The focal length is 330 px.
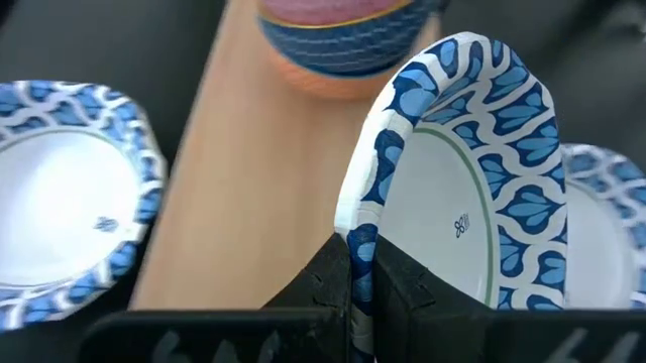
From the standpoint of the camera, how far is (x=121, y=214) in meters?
0.26

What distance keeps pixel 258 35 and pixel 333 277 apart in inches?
10.72

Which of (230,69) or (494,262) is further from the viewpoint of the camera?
(230,69)

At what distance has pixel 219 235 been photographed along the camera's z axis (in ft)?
0.75

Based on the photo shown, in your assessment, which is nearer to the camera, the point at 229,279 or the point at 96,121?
the point at 229,279

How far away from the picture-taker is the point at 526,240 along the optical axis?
19.2 centimetres

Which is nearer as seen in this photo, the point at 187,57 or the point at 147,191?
the point at 147,191

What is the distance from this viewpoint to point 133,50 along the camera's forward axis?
317mm

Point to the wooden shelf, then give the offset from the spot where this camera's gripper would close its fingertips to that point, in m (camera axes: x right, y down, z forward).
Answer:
[252,182], offset (-0.064, -0.021, 0.134)

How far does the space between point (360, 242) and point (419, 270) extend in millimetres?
19

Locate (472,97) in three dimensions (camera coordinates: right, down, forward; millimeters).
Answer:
(69, -41, 153)

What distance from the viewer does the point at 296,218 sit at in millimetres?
238

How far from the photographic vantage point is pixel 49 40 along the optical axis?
0.31 m

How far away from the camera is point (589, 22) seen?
0.41 m

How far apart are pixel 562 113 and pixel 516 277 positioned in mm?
256

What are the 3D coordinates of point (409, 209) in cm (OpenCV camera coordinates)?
(4.0, 1.2, 15.8)

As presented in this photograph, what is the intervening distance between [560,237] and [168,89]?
33.1 centimetres

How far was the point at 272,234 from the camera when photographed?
23.2 cm
